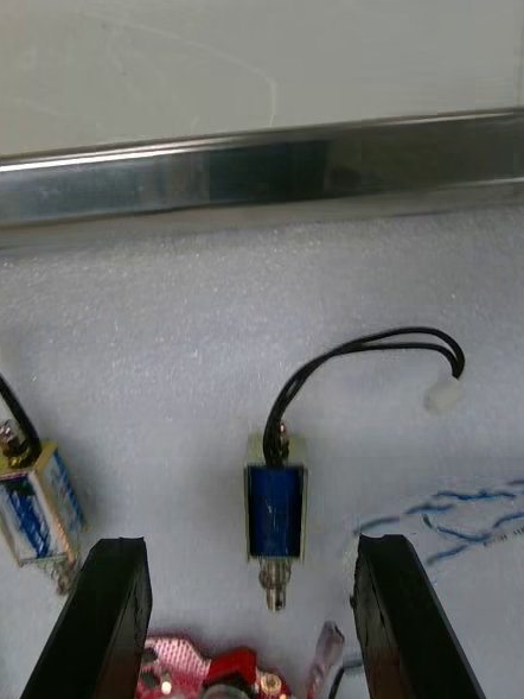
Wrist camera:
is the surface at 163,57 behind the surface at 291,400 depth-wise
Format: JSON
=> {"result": false}
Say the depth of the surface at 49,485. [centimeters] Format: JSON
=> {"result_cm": 11.8}
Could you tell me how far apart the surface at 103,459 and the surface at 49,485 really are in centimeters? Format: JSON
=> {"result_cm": 1.7}
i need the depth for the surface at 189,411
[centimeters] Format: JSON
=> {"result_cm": 12.6}
